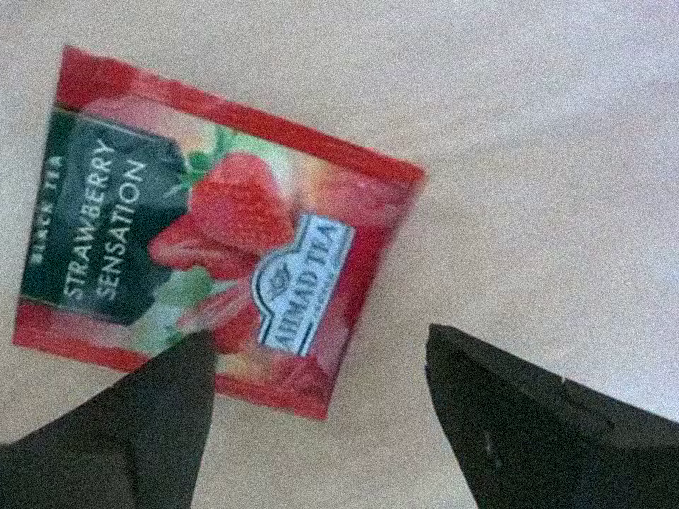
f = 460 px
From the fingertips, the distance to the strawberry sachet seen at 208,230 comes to 1.5 inches.
